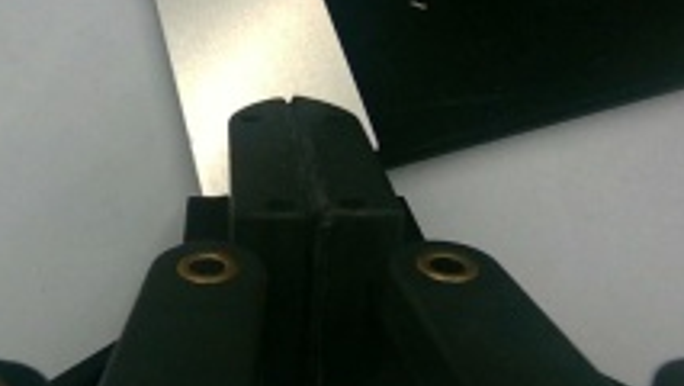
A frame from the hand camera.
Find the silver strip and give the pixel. (236, 14)
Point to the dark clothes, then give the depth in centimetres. I can't see the dark clothes here.
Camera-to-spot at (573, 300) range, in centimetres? 10.7 centimetres, roughly.
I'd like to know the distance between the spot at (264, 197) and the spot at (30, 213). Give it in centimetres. I'd say 5.2 centimetres.
